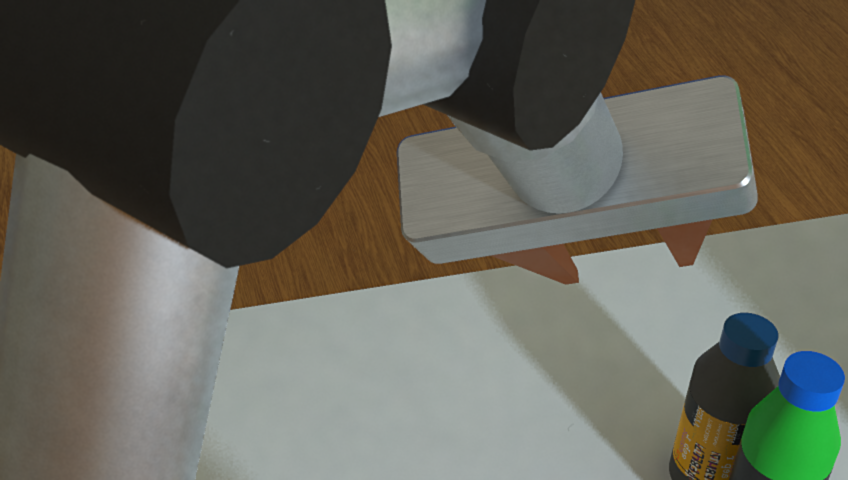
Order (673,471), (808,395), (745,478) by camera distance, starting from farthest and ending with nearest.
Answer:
1. (673,471)
2. (745,478)
3. (808,395)

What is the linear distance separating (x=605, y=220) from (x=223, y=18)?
295 mm

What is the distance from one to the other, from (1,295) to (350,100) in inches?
3.74

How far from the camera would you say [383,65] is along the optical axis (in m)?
0.29

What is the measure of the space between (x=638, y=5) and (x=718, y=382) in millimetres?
2569

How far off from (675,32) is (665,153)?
2646 millimetres

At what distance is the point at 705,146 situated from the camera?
48.6cm

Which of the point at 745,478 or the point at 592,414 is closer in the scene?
the point at 745,478

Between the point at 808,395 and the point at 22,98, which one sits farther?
the point at 808,395

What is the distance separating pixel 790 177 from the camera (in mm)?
2586

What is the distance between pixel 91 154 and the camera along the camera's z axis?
0.25 metres

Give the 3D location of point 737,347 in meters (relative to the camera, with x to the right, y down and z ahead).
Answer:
(0.171, 0.059, 0.675)

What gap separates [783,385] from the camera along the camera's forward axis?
0.62 metres

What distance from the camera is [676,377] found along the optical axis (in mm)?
822

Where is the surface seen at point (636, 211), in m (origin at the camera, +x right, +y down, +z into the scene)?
(0.085, -0.011, 0.495)

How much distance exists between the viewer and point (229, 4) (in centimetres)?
23.4

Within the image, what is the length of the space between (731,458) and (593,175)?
1.005 feet

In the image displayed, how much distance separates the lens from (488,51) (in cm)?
33.8

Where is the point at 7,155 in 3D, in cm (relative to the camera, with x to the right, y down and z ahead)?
(-84.8, -17.2, 252.5)

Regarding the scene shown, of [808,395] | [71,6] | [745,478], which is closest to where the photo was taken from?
[71,6]

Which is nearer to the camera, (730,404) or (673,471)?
(730,404)

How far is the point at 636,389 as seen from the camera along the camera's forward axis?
2.662ft

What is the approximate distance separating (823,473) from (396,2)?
0.44 m
